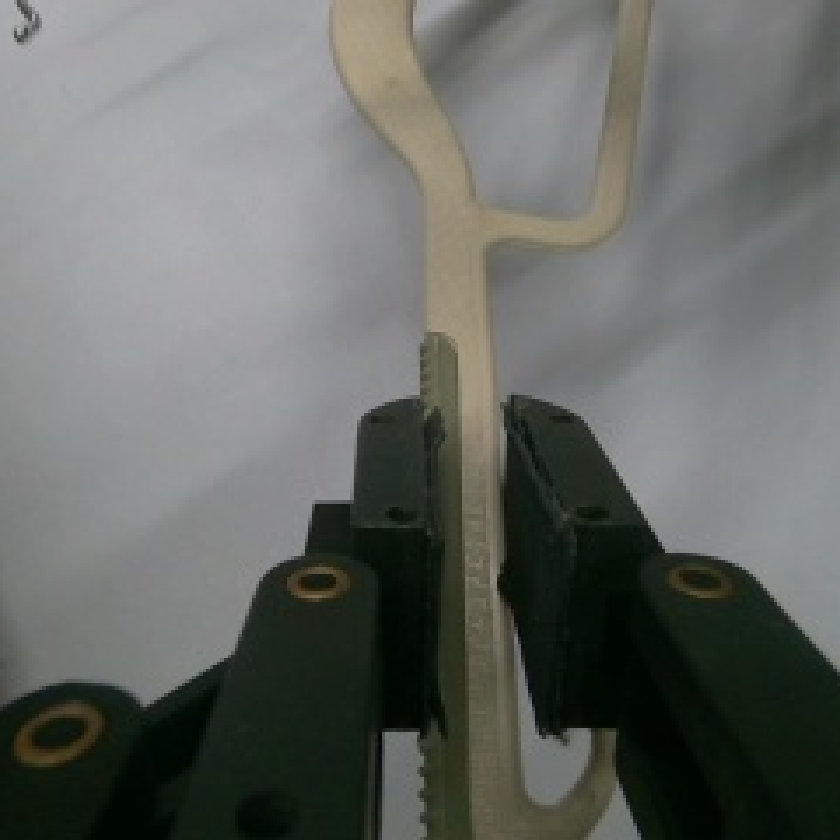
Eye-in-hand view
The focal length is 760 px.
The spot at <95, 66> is 0 cm above the table.
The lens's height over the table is 15 cm.
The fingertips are 4 cm off the table.
